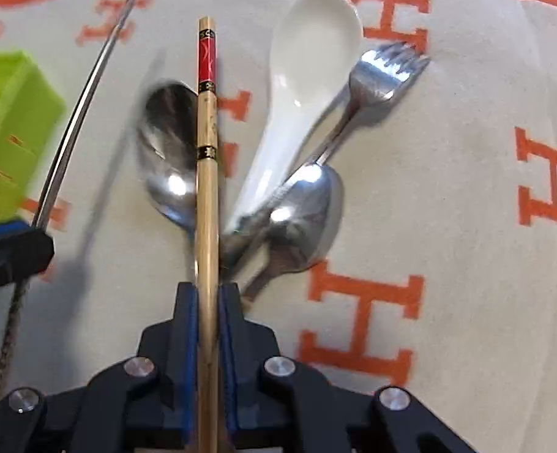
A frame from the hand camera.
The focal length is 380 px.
does pixel (x=11, y=92) exceed 6 cm in distance from the camera
1) Yes 2) No

1

Which of the two, pixel (x=399, y=310) or pixel (x=220, y=57), is further from the camera?
1) pixel (x=399, y=310) 2) pixel (x=220, y=57)

2

Depth reading at pixel (x=227, y=213)?
1) 33.3 cm 2) 68.6 cm 3) 16.2 cm

3

i need the depth for pixel (x=338, y=307)
1) 28.0 cm 2) 14.5 cm

2

Pixel (x=331, y=92) — depth?
1) 29.6 cm 2) 15.6 cm

2

Camera distance of pixel (x=355, y=55)?
1) 31.9 cm 2) 15.0 cm 3) 144.4 cm 4) 67.9 cm

2

